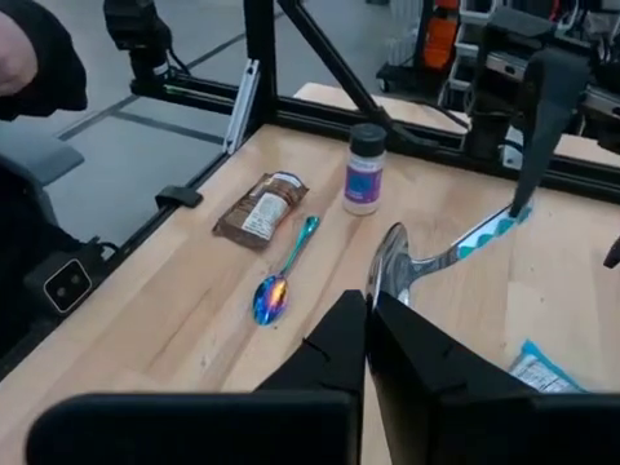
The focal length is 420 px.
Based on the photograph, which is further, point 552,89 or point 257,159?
point 257,159

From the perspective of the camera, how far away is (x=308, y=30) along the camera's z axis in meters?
0.60

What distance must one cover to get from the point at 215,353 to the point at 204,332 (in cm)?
2.7

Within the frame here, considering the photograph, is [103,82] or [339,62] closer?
[339,62]

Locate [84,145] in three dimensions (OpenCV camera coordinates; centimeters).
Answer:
(-116.6, -45.1, 219.0)

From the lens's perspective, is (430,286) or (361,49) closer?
(430,286)

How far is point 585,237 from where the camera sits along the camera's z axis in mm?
527

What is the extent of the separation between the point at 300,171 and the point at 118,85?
8.147 feet

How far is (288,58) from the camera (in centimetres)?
275.9

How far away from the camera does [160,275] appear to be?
0.47 meters

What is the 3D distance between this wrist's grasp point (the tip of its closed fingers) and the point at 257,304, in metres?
0.34

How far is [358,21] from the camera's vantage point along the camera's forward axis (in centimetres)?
345.8

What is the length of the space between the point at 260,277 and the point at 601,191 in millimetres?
495

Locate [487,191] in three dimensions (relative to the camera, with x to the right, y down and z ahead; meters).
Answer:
(0.258, -0.059, 0.597)

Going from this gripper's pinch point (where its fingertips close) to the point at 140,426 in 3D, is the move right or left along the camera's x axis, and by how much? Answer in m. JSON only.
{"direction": "left", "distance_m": 0.029}

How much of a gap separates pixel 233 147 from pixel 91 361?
376mm

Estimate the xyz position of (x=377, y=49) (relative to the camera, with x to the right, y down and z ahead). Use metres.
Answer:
(0.492, -1.322, 3.005)

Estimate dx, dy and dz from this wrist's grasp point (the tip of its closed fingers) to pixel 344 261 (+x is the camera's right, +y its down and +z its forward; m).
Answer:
(0.026, 0.015, 0.384)

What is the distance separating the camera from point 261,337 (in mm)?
414

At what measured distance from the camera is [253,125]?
717 mm

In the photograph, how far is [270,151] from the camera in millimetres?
665

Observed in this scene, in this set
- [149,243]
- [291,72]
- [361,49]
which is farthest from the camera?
[361,49]

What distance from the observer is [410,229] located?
534 millimetres

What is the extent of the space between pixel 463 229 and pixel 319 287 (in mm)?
212

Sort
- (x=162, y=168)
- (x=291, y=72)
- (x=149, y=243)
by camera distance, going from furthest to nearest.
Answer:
(x=291, y=72) → (x=162, y=168) → (x=149, y=243)

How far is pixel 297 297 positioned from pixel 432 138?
370 millimetres

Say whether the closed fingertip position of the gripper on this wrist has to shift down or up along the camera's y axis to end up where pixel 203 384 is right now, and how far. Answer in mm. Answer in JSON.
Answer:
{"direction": "down", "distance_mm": 118}
